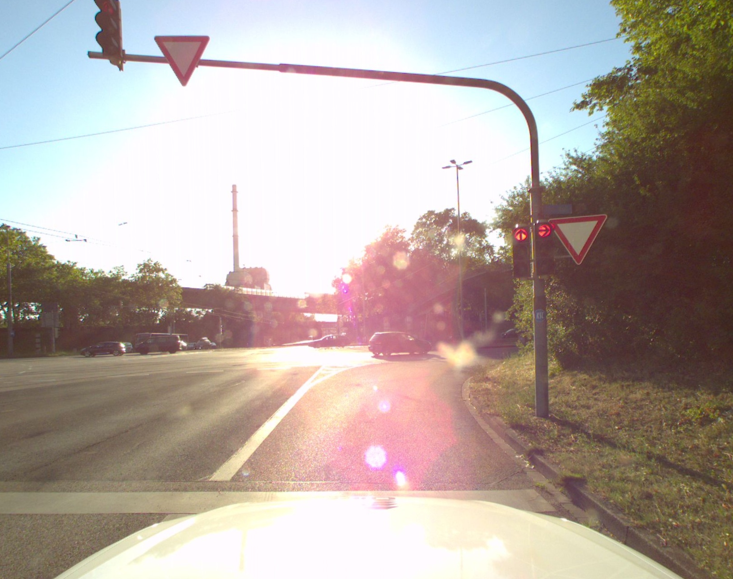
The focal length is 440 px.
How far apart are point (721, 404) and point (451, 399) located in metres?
4.96

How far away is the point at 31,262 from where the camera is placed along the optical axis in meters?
58.7

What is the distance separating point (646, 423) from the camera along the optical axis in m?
5.85

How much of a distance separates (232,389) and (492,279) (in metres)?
36.1

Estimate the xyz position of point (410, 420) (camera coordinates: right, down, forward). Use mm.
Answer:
(752, 2229, 7322)

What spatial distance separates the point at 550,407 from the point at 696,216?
14.7 feet

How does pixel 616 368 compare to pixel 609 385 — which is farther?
pixel 616 368

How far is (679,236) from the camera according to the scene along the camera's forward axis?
7.31 metres

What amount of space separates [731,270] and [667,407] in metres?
2.82

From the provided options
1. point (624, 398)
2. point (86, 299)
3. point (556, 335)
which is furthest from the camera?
point (86, 299)

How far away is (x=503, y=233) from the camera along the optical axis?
12.8m

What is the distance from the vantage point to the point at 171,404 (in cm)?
949

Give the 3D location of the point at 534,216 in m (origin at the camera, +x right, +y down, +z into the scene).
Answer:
(2.69, -1.12, 7.21)

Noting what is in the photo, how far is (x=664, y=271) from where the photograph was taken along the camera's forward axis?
27.0ft

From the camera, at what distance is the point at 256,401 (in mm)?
9645

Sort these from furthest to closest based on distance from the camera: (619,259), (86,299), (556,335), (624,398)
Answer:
(86,299)
(556,335)
(619,259)
(624,398)

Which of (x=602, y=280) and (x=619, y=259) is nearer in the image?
(x=619, y=259)

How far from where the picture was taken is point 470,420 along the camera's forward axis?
7.35 meters

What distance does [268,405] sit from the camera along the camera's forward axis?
29.7 ft

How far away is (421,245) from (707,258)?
71.6 m

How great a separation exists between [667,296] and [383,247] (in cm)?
7215

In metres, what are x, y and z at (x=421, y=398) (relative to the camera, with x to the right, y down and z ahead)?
(1.27, 2.50, 9.96)

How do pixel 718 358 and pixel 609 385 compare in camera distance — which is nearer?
pixel 718 358
